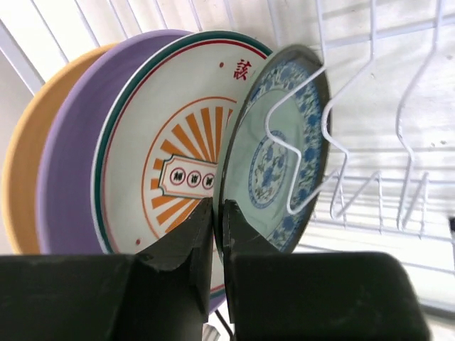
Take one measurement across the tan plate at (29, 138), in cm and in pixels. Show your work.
Physical size ≈ 10.1 cm
Edge pixels: (9, 240), (73, 60)
Apparent size = √((73 − 9)² + (240 − 60)²) = 191 px
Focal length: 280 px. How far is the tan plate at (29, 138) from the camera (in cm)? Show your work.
Distance = focal length × physical size / apparent size = 280 × 10.1 / 191 = 14.8 cm
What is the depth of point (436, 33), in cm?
16.5
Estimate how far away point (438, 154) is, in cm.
21.1
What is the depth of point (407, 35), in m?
0.176
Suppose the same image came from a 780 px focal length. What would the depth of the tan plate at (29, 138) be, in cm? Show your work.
Distance = focal length × physical size / apparent size = 780 × 10.1 / 191 = 41.2 cm
